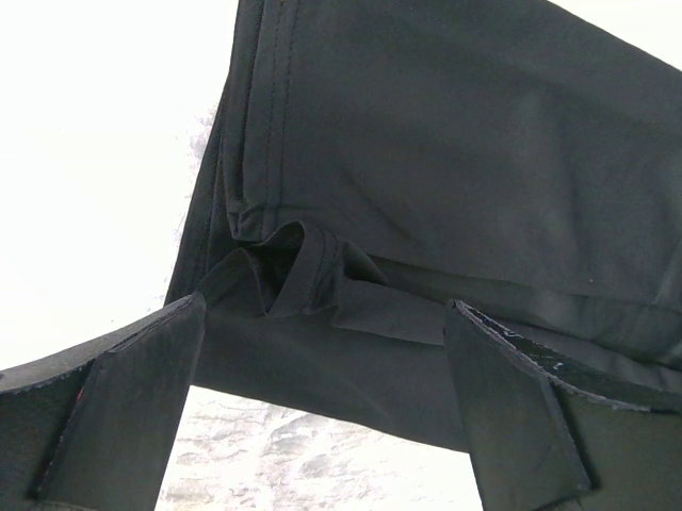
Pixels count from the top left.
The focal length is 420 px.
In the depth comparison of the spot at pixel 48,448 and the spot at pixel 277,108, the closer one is the spot at pixel 48,448.
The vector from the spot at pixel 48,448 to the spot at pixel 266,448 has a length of 17.9 centimetres.
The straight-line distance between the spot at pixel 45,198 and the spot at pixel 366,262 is 13.9 centimetres.
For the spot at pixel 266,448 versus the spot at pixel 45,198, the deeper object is the spot at pixel 266,448.
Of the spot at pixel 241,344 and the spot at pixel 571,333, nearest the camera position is the spot at pixel 241,344.
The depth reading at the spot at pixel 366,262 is 20.0 centimetres.
